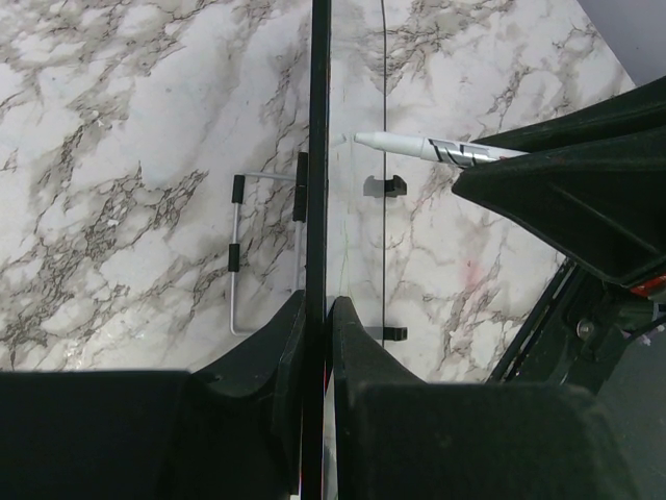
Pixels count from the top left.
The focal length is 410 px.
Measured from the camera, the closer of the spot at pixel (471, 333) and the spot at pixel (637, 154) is the spot at pixel (637, 154).
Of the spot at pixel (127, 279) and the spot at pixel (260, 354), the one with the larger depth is the spot at pixel (127, 279).
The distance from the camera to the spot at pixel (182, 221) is 37 cm.
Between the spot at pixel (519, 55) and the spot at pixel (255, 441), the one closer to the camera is the spot at pixel (255, 441).
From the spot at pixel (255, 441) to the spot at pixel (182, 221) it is 33 cm.
